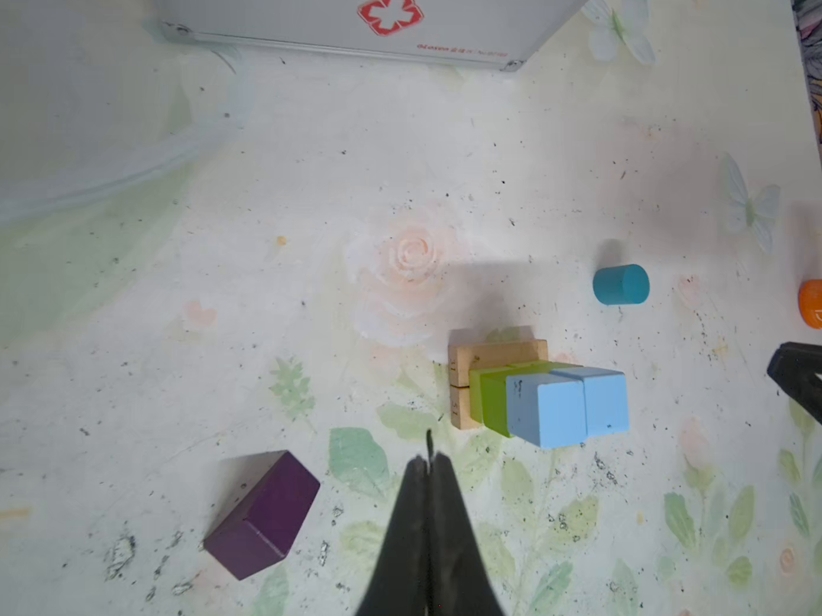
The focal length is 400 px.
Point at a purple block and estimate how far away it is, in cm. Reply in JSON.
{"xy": [249, 543], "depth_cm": 20.1}
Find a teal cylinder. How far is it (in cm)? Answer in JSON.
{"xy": [620, 282], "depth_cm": 31.4}
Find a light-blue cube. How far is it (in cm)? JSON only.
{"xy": [604, 383], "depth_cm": 21.8}
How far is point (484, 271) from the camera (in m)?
0.300
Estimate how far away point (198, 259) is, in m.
0.230
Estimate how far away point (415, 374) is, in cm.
26.9
